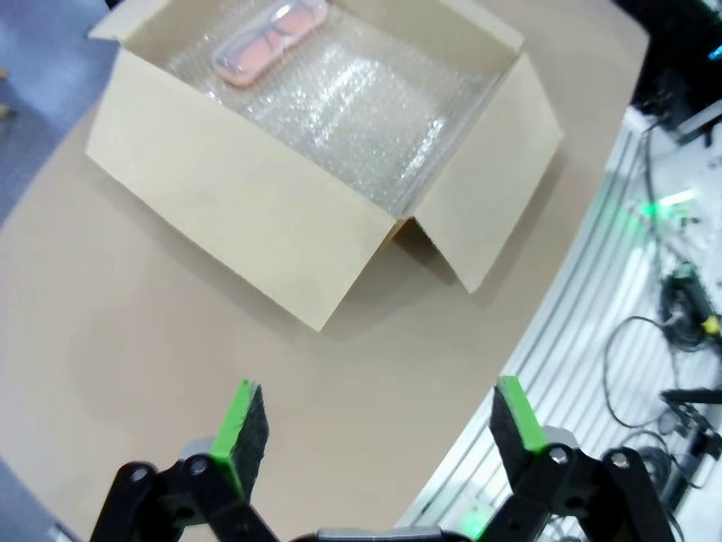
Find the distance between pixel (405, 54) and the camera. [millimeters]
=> Approximately 466 mm
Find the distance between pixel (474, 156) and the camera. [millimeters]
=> Approximately 351 mm
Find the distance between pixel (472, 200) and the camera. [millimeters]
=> Approximately 360 mm
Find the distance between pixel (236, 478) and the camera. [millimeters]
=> Approximately 96 mm
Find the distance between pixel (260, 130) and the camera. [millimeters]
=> Approximately 327 mm
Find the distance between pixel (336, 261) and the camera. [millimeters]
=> Approximately 350 mm
